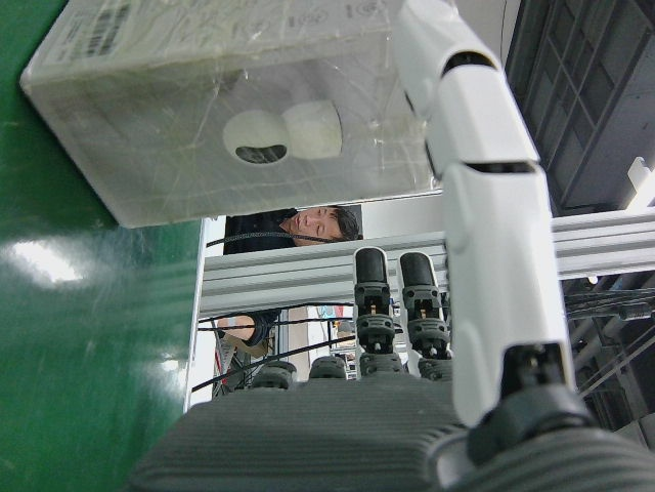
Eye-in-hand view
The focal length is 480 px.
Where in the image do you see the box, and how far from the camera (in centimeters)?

(225, 103), 17 centimetres

